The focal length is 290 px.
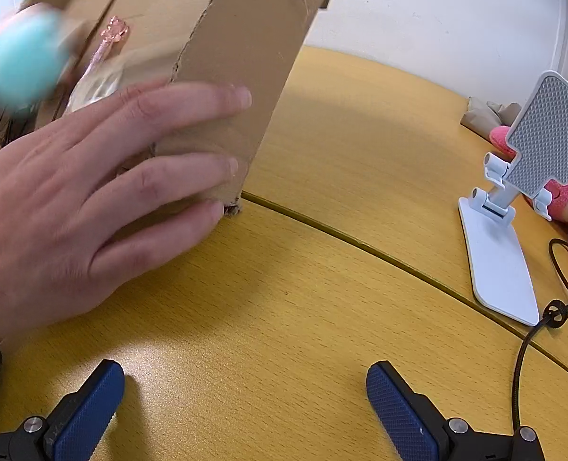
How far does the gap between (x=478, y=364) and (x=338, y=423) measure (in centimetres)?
8.1

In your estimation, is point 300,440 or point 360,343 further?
point 360,343

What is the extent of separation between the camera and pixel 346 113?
1.052ft

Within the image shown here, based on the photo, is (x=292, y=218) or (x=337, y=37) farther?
(x=337, y=37)

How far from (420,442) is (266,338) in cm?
8.1

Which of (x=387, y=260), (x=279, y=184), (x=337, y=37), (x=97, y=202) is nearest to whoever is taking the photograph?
(x=97, y=202)

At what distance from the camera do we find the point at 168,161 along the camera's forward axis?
0.10 metres

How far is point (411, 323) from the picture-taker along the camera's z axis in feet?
0.42

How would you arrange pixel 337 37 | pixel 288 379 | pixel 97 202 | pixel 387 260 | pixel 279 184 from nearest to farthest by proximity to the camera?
pixel 97 202
pixel 288 379
pixel 387 260
pixel 279 184
pixel 337 37

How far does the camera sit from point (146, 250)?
103 millimetres

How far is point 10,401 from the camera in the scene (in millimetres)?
77

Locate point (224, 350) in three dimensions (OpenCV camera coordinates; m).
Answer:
(-0.026, 0.053, 0.117)

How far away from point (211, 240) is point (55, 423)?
0.419ft

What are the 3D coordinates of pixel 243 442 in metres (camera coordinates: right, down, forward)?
(-0.014, 0.082, 0.090)

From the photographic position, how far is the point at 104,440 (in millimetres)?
80

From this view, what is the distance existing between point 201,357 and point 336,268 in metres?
0.08

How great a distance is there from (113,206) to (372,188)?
172 millimetres

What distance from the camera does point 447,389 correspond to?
10.3 centimetres

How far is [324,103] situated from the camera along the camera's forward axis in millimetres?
334

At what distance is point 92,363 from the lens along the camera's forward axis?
10.4cm

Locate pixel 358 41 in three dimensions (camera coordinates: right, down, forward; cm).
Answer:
(24.2, -58.1, 72.3)

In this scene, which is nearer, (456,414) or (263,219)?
(456,414)

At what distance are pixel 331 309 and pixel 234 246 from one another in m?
0.07
